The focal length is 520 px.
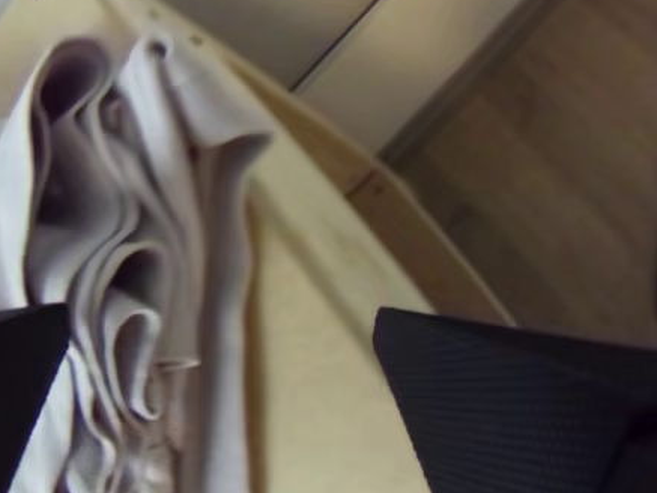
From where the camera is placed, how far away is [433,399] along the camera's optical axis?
0.094 meters

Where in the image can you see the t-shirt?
(104, 251)

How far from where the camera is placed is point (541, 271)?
2.641 ft

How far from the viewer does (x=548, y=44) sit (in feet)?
2.658

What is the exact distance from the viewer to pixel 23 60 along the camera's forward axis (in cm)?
19.9

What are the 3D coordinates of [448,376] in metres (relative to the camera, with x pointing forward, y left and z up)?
(0.089, -0.022, -0.023)

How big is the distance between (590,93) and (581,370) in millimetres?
883

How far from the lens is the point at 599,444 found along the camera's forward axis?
53 millimetres

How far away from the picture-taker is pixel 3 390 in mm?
73

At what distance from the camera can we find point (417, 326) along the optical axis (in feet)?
0.326

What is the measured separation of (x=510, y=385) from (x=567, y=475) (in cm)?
1.7

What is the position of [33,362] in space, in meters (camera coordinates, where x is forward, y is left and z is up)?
(0.085, 0.055, -0.024)

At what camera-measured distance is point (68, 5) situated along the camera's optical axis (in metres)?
0.190
